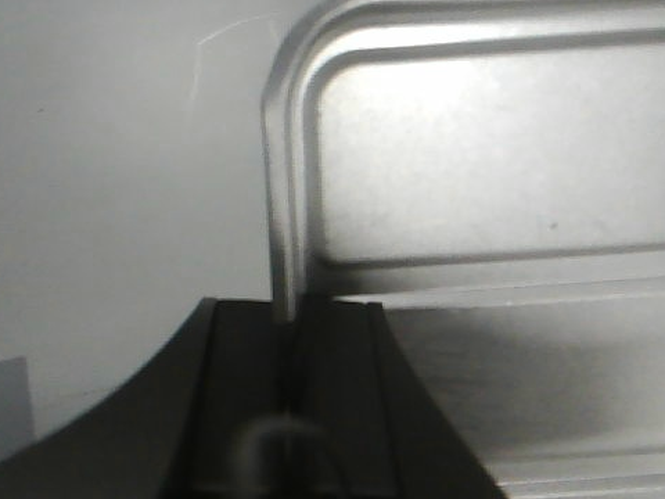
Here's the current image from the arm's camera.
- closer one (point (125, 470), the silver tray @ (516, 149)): Point (125, 470)
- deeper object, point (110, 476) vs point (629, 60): Point (629, 60)
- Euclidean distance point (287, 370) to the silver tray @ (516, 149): 7.7 centimetres
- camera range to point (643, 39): 13.9 centimetres
